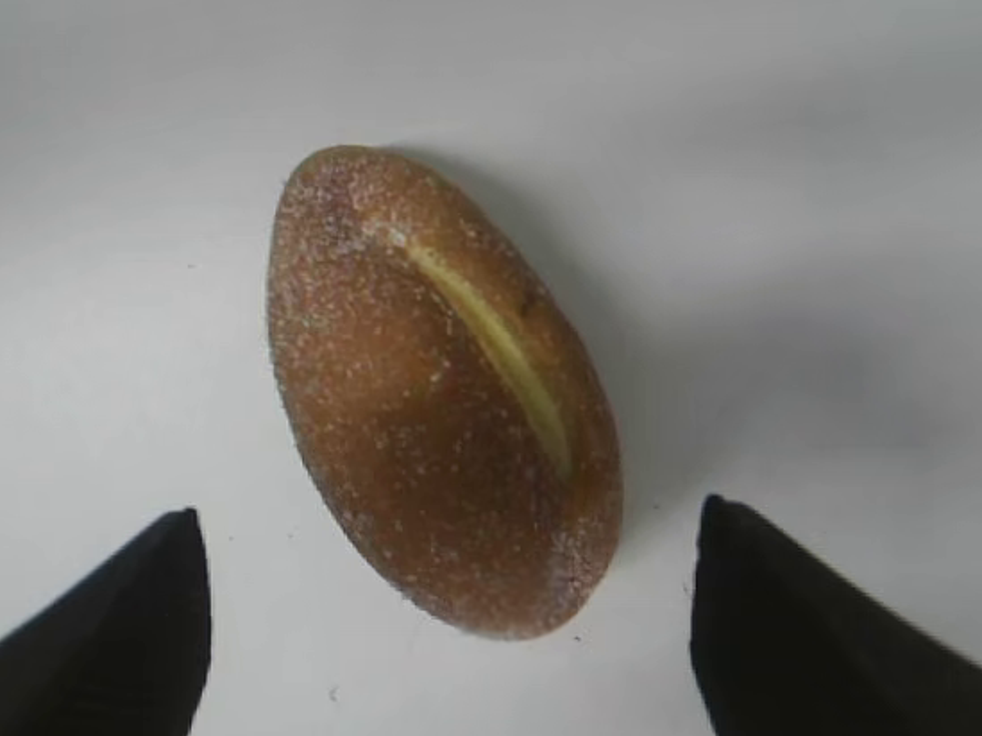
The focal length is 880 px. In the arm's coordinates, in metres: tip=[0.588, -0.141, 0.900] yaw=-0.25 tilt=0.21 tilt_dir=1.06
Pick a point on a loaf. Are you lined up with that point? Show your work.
Loaf: pixel (442, 389)
Going straight down, the gripper lands at: (433, 467)
Error right in the picture: about 0.003 m
Error up in the picture: about 0.014 m
Picture right, in the arm's axes = (cos(yaw), sin(yaw)) = (cos(-0.25), sin(-0.25)) = (0.969, -0.247)
Picture up, in the arm's axes = (-sin(yaw), cos(yaw)) = (0.247, 0.969)
Move = error right * picture right + error up * picture up = 0.003 * (0.969, -0.247) + 0.014 * (0.247, 0.969) = (0.006, 0.013) m
Target = tip + move = (0.588, -0.141) + (0.006, 0.013) = (0.594, -0.128) m
Distance to move = sqrt(0.006^2 + 0.013^2) = 0.014 m
Lined up (within 0.02 m)? 0.014 < 0.02, so yes
